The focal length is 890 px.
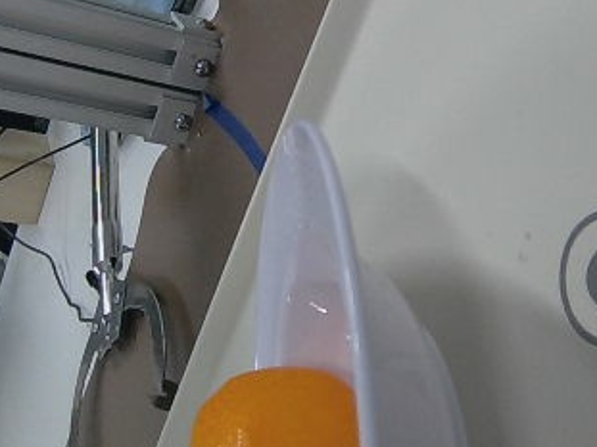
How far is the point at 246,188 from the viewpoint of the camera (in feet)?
1.400

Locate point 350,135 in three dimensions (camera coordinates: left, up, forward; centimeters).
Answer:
(-2.0, 3.5, 34.7)

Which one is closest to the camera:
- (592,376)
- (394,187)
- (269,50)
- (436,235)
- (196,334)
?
(592,376)

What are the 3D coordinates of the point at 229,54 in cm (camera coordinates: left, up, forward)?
(3.7, 9.0, 46.4)

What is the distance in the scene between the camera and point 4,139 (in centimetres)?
104.5

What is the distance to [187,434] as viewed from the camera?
16.90 inches

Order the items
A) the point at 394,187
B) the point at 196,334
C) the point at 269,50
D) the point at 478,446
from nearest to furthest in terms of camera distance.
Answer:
the point at 478,446
the point at 394,187
the point at 269,50
the point at 196,334

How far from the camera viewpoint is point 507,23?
0.905 feet

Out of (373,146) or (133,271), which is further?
(133,271)

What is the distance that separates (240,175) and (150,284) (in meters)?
0.113

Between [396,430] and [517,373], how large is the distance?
7.6 centimetres

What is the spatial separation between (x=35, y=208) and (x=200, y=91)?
674 millimetres

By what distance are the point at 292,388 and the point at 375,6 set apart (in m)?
0.166

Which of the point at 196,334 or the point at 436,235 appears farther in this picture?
the point at 196,334

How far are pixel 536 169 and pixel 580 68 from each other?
0.105 ft

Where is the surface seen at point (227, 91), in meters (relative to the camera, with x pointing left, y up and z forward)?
(0.037, 0.070, 0.461)

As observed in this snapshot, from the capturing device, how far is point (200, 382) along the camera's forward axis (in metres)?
0.420

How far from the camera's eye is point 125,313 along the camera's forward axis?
20.93 inches

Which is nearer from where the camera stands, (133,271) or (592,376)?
(592,376)

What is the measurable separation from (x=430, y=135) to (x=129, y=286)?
27.0 cm

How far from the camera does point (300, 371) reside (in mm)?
253

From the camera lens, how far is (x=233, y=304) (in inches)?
15.85

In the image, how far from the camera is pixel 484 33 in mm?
285
